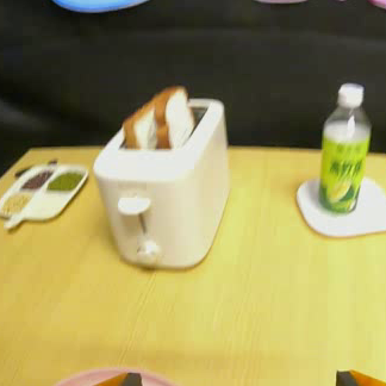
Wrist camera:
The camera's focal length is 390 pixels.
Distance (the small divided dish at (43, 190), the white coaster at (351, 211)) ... 55.6 cm
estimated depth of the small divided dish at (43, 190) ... 72.2 cm
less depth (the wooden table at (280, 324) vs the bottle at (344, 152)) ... The wooden table
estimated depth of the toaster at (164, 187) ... 42.6 cm
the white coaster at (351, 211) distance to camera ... 54.7 cm
